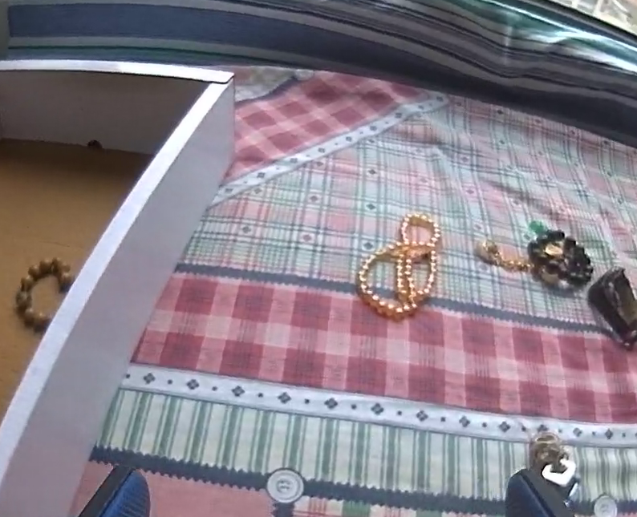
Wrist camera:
| camera range to the point at (148,54) (mm) | 613 |
| the point at (171,341) range from camera (mm) | 350 |
| the point at (319,353) distance from lens (mm) | 355 |
| the point at (202,454) z-depth (mm) | 298 |
| depth at the point at (50,178) (mm) | 451 |
